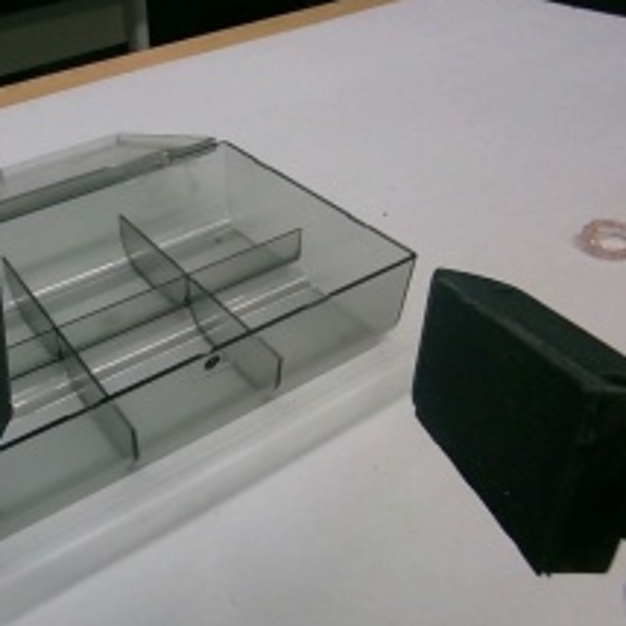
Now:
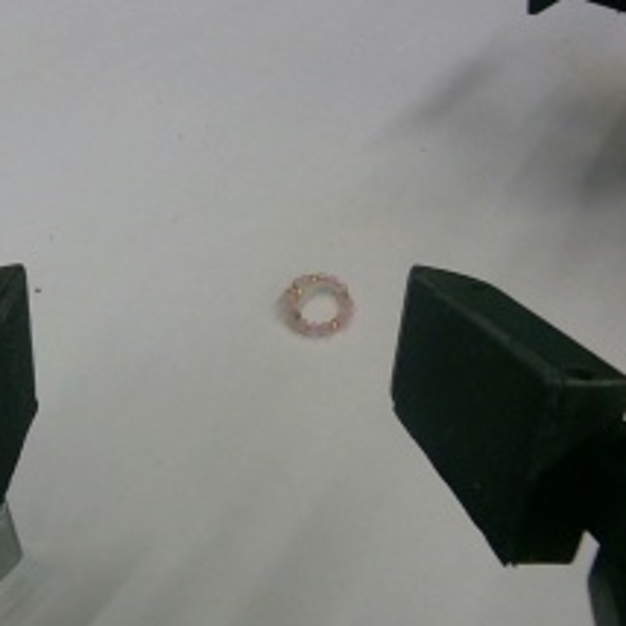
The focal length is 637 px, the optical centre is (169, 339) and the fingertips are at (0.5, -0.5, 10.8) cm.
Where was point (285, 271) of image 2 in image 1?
[584, 218]
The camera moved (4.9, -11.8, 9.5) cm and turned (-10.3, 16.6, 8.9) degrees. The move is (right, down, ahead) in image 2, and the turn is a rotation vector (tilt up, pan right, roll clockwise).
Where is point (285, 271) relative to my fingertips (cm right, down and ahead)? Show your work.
In image 1: (584, 218)
Lens distortion: small
Corrected for the turn = (584, 218) rotated by (10.3, -16.6, -8.9) degrees = (344, 72)
Parallax in y = 72 − 271 = -199 px
Pixels from centre = 72 − 339 = -267 px
Depth = (focal length × move down − pixels from centre × move ahead) ÷ parallax = (637 × (-11.8) − (-267) × 9.5) ÷ (-199) = (-7516.6 − (-2536.5)) ÷ (-199) = -4980.1 ÷ (-199) = 25.0 cm
Right of the camera = (x − centre x) × depth ÷ focal length = (285 − 169) × 25.0 ÷ 637 = 4.6 cm
Down from the camera = (y − centre y) × depth ÷ focal length = (271 − 339) × 25.0 ÷ 637 = -2.7 cm
Offset = (right, down, depth) − fingertips = (4.6, -2.7, 25.0) − (0.5, -0.5, 10.8) = (4.1, -2.2, 14.2) cm
Is that point where the fingertips would close? no
